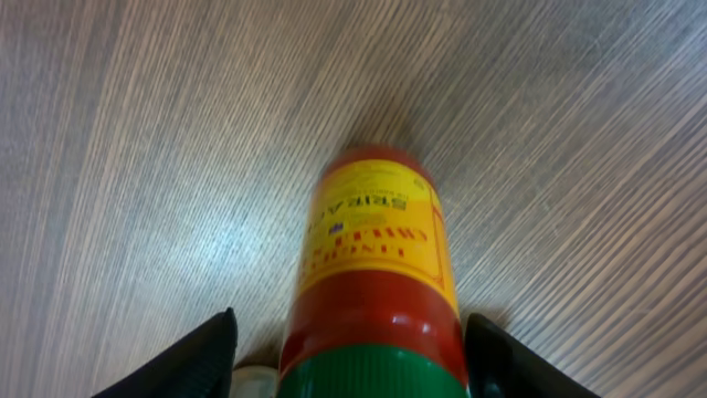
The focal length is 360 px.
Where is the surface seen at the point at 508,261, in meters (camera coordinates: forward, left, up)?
(0.215, -0.096, -0.038)

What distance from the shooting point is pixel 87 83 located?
19.7cm

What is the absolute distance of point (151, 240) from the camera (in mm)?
230

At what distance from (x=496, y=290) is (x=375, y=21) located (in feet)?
0.563

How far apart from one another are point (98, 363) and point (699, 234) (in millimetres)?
414

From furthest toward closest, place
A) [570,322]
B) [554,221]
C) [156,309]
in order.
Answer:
[156,309] → [570,322] → [554,221]

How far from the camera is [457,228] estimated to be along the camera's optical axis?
0.690ft

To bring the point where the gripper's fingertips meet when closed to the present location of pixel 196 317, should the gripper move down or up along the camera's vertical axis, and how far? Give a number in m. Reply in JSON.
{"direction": "down", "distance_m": 0.049}

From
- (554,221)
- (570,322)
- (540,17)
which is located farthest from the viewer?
(570,322)

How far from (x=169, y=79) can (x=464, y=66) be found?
15.5 centimetres

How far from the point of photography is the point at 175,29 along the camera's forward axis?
18.3 centimetres

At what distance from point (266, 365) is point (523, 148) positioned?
225mm

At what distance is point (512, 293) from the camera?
8.79 inches

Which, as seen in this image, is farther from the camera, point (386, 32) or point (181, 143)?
point (181, 143)

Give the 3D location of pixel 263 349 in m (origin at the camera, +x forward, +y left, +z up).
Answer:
(0.256, 0.062, -0.109)

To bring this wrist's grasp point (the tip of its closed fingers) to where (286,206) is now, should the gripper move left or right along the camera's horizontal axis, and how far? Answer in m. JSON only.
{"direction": "left", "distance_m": 0.038}

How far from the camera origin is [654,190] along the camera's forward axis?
19.4 centimetres

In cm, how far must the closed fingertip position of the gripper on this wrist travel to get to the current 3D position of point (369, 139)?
12.1

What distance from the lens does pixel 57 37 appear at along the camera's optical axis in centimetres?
18.9

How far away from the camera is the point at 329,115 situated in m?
0.193

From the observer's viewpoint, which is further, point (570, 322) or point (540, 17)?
point (570, 322)

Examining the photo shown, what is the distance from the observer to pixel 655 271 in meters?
0.211

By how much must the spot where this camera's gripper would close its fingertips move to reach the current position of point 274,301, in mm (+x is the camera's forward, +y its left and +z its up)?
(145, 50, -34)

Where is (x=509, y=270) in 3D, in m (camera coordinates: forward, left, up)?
(0.218, -0.097, -0.044)

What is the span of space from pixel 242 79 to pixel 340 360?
16.3cm

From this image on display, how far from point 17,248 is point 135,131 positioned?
0.132 metres

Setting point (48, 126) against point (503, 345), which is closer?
point (503, 345)
